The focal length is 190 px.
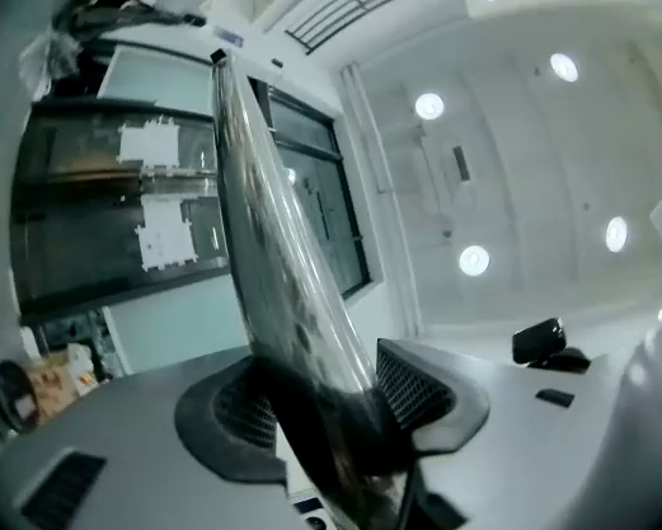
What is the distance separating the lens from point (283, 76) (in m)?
2.105

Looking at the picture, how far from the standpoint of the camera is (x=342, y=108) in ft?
11.068

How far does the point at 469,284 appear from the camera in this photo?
3426 mm

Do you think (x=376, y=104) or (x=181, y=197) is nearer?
(x=181, y=197)

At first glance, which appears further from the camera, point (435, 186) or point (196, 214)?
point (435, 186)

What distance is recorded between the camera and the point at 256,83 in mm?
1998

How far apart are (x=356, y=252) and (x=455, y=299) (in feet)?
7.724

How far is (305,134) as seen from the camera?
306.6cm

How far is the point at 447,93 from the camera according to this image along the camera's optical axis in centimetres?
272.6

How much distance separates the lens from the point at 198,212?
1601mm

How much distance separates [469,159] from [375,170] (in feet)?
6.349

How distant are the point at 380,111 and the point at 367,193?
2116 millimetres

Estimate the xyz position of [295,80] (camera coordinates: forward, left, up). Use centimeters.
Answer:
(229.8, 58.8, 298.1)

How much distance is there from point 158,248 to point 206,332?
0.882 metres

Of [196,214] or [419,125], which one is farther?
[419,125]

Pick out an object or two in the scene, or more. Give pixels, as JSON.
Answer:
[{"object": "metal wand tube", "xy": [272, 207]}]

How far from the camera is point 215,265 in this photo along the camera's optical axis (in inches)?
66.65

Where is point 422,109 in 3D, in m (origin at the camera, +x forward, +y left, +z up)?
(2.778, -1.757, 2.928)
